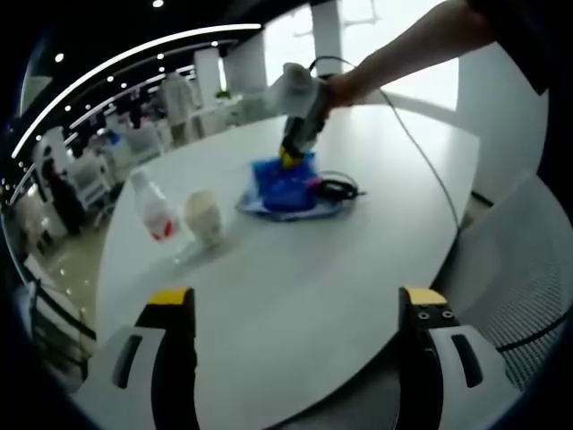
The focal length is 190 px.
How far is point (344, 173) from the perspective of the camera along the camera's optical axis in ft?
1.599

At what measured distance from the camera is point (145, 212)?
0.213 meters

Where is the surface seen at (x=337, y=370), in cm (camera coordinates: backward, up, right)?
(-15.2, -17.7, 4.8)

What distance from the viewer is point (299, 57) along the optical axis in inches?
110.64

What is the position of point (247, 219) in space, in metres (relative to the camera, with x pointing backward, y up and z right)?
(-0.369, -0.016, -0.092)

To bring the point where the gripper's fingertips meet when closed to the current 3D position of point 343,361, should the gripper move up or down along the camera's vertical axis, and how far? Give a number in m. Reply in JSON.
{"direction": "down", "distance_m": 0.119}

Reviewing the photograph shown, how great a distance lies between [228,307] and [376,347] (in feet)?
0.647

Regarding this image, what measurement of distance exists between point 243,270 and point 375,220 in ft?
0.824

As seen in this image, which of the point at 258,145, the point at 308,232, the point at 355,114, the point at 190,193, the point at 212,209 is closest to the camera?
the point at 212,209

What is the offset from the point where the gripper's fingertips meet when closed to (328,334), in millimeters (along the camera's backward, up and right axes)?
(-65, -96, 43)

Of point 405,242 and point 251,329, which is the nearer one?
point 251,329

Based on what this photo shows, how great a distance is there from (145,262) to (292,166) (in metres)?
0.354

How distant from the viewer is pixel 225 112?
2717 mm

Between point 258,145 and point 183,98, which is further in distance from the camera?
point 183,98

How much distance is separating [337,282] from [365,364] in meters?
0.122

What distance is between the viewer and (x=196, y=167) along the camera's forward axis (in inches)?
24.23

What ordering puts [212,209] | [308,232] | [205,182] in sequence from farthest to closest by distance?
1. [205,182]
2. [308,232]
3. [212,209]

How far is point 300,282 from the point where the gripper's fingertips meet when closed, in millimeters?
138

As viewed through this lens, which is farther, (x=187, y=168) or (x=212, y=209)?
(x=187, y=168)

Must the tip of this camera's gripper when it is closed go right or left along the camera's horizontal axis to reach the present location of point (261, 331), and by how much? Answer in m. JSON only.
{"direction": "left", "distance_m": 0.037}

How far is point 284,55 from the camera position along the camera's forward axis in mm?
3022

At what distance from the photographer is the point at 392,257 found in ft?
0.876

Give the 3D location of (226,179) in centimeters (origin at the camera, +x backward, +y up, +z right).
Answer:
(-51.1, 8.9, -19.0)

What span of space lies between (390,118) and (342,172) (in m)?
0.998

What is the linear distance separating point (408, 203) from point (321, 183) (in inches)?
7.94

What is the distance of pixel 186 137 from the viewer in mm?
2219

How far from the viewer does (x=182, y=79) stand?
5.710 feet
